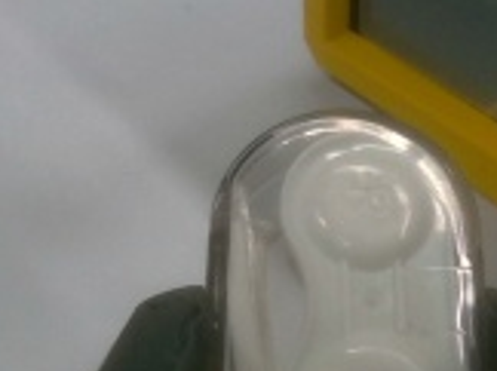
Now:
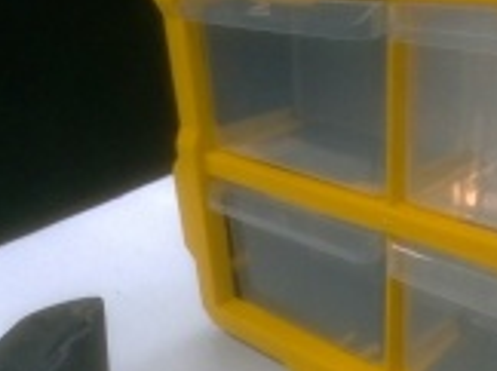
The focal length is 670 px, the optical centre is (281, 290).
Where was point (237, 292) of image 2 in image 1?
[354, 24]
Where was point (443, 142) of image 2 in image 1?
out of view
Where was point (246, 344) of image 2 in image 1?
[355, 95]
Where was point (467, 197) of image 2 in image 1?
out of view
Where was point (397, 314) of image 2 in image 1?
out of view
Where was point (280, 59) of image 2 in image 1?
out of view
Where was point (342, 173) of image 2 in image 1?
out of view
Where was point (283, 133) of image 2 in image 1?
out of view
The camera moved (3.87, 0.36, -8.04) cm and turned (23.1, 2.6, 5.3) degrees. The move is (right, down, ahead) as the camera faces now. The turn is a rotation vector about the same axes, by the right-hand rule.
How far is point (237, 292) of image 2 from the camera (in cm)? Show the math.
In image 1: (354, 24)
Lens distortion: small
With the camera's turn undone = (354, 24) rotated by (-23.1, -2.6, -5.3) degrees = (308, 303)
Shift in x = 308 − 237 = 71 px
Pixels from centre = 308 − 281 = 27 px
Depth = (focal length × move right − pixels from centre × move ahead) ÷ shift = (670 × 3.87 − 27 × (-8.04)) ÷ 71 = (2592.9 − (-217.08)) ÷ 71 = 2809.98 ÷ 71 = 39.6 cm
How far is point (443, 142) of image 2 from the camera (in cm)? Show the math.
In image 1: out of view, so can't triangulate
Depth by eye ≈ 26.0 cm
